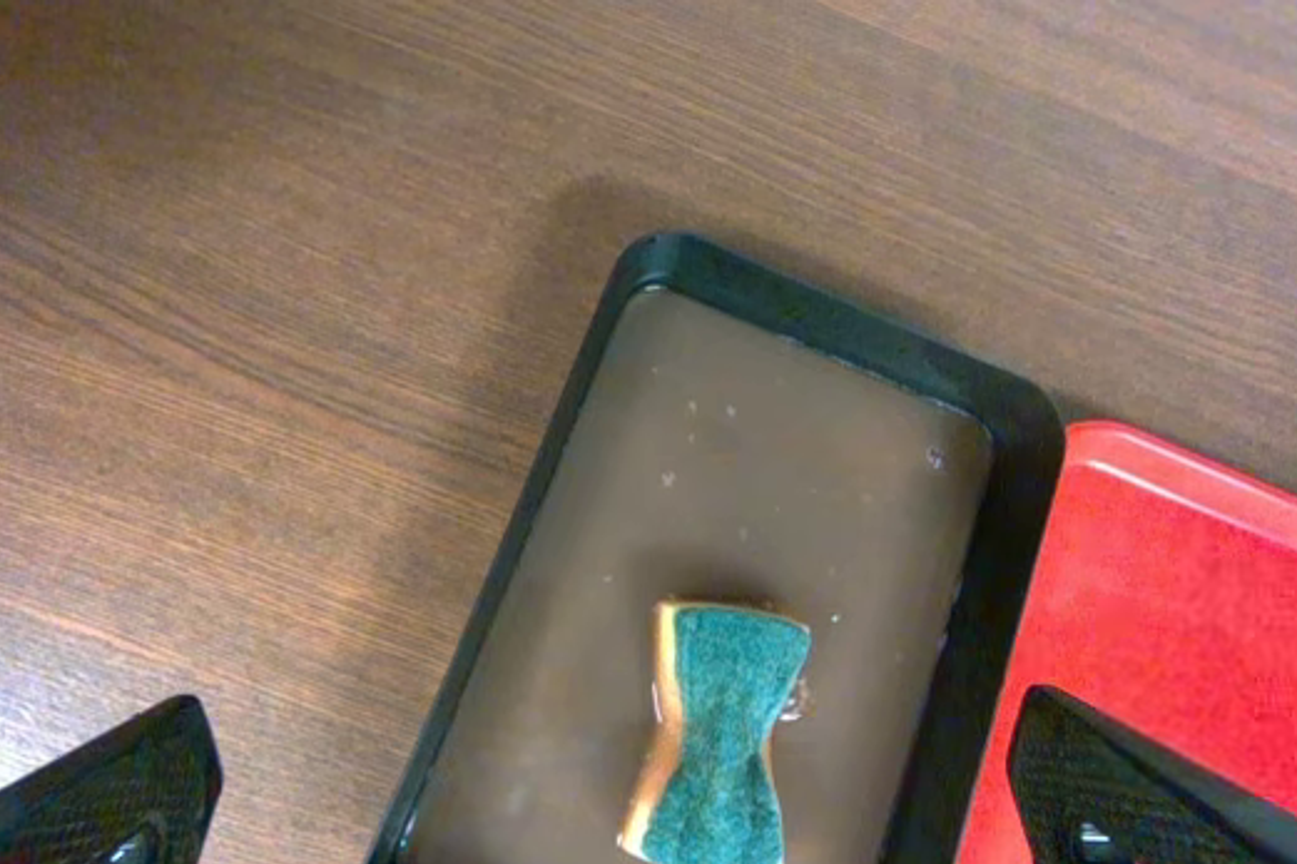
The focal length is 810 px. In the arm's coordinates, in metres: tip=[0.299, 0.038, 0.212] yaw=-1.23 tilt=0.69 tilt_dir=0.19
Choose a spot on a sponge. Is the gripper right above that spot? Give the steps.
Sponge: pixel (703, 830)
Going straight down, the gripper lands at: (546, 663)
Offset right in the image ≈ 0.055 m
Offset up in the image ≈ -0.054 m
Image right, in the arm's axes = (cos(yaw), sin(yaw)) = (cos(-1.23), sin(-1.23)) = (0.334, -0.942)
Image up, in the arm's axes = (-sin(yaw), cos(yaw)) = (0.942, 0.334)
Move = offset right * image right + offset up * image up = 0.055 * (0.334, -0.942) + (-0.054) * (0.942, 0.334) = (-0.032, -0.070) m
Goal = tip + move = (0.299, 0.038) + (-0.032, -0.070) = (0.267, -0.032) m
Length of the move = sqrt((-0.032)^2 + (-0.070)^2) = 0.077 m
Lined up (within 0.02 m)? 0.077 >= 0.02, so no
